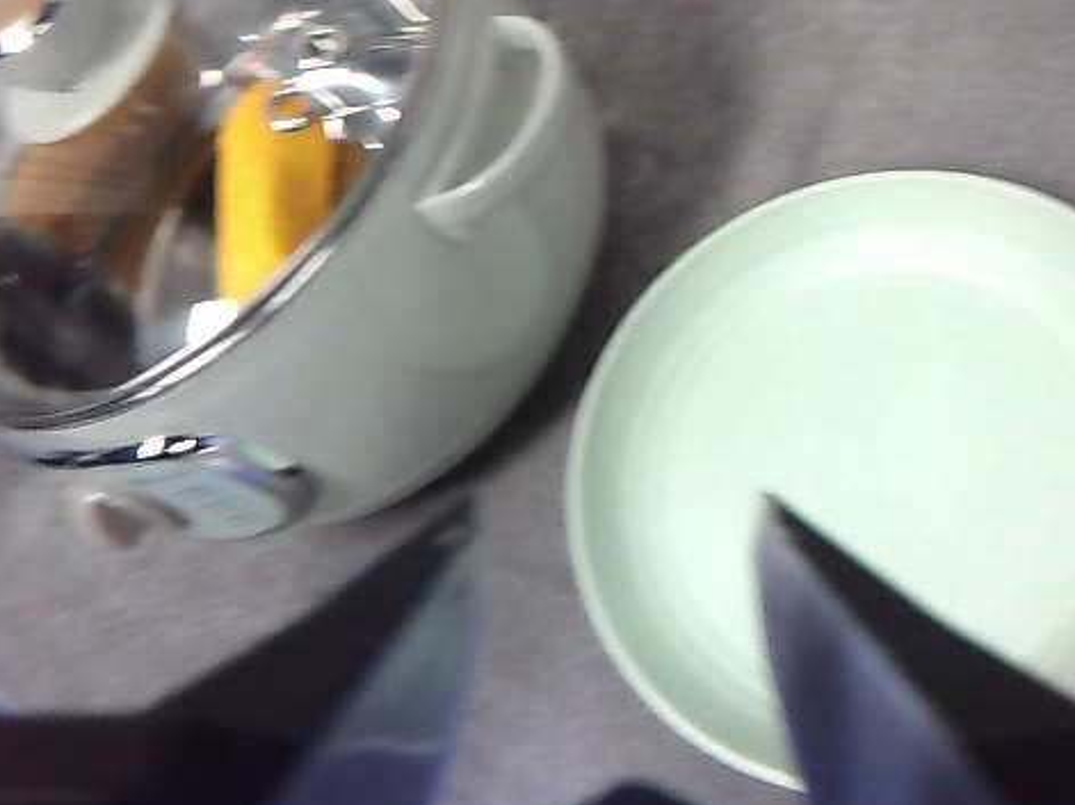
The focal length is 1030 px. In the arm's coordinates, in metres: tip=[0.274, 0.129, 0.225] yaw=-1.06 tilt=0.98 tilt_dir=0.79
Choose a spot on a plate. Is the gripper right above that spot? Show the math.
Plate: at (934, 359)
Where the gripper would land: (886, 772)
Error right in the picture ≈ 0.034 m
Error up in the picture ≈ 0.124 m
Picture right, in the arm's axes = (cos(yaw), sin(yaw)) = (cos(-1.06), sin(-1.06)) = (0.489, -0.872)
Picture up, in the arm's axes = (-sin(yaw), cos(yaw)) = (0.872, 0.489)
Move = error right × picture right + error up × picture up = 0.034 × (0.489, -0.872) + 0.124 × (0.872, 0.489) = (0.125, 0.031) m
Target = tip + move = (0.274, 0.129) + (0.125, 0.031) = (0.399, 0.160) m
Length of the move = √(0.125² + 0.031²) = 0.129 m
Lined up (within 0.02 m)? 0.129 ≥ 0.02, so no
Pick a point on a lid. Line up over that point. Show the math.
Lid: at (179, 119)
Where the gripper would land: (886, 772)
Error right in the picture ≈ -0.247 m
Error up in the picture ≈ 0.252 m
Picture right, in the arm's axes = (cos(yaw), sin(yaw)) = (cos(-1.06), sin(-1.06)) = (0.489, -0.872)
Picture up, in the arm's axes = (-sin(yaw), cos(yaw)) = (0.872, 0.489)
Move = error right × picture right + error up × picture up = -0.247 × (0.489, -0.872) + 0.252 × (0.872, 0.489) = (0.099, 0.339) m
Target = tip + move = (0.274, 0.129) + (0.099, 0.339) = (0.373, 0.468) m
Length of the move = √(0.099² + 0.339²) = 0.353 m
Lined up before the move (within 0.02 m)? 0.353 ≥ 0.02, so no
